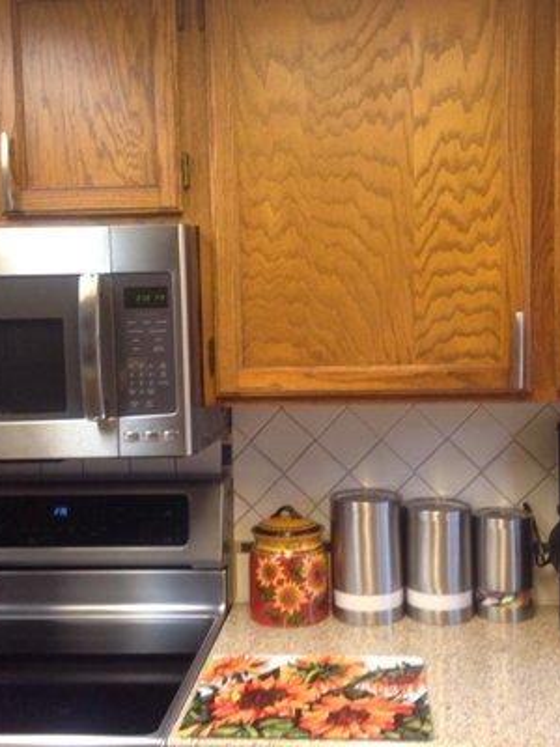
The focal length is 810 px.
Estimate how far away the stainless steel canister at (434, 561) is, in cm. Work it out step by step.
Opposite edges: (439, 497), (441, 625)
Physical span ≈ 23.2 cm
Apparent span = √((441 - 439)² + (625 - 497)²) = 128 px
Distance from the camera = focal length · physical span / apparent span = 810 · 23.2 / 128 = 146.8 cm
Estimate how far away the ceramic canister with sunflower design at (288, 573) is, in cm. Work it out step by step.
Opposite edges: (288, 505), (288, 627)
Physical span ≈ 22.3 cm
Apparent span = 627 - 505 = 122 px
Distance from the camera = focal length · physical span / apparent span = 810 · 22.3 / 122 = 148.1 cm
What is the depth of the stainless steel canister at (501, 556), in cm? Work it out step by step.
Opposite edges: (505, 507), (505, 622)
Physical span ≈ 21.1 cm
Apparent span = 622 - 507 = 115 px
Distance from the camera = focal length · physical span / apparent span = 810 · 21.1 / 115 = 148.6 cm
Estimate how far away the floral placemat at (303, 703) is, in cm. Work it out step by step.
Opposite edges: (190, 698), (429, 698)
Physical span ≈ 34.7 cm
Apparent span = 429 - 190 = 239 px
Distance from the camera = focal length · physical span / apparent span = 810 · 34.7 / 239 = 117.6 cm
